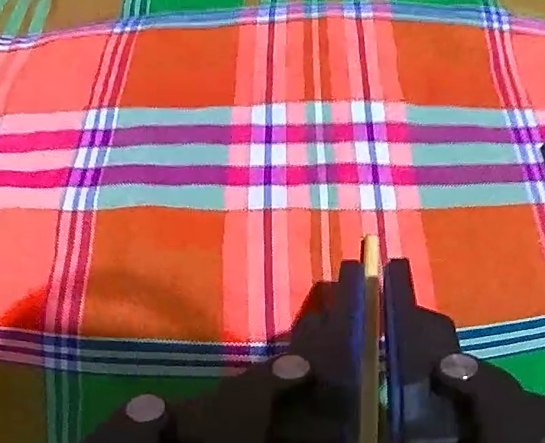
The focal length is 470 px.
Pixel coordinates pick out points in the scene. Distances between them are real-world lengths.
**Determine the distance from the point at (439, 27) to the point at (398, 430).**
167 mm

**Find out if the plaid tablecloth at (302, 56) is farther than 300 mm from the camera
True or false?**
False

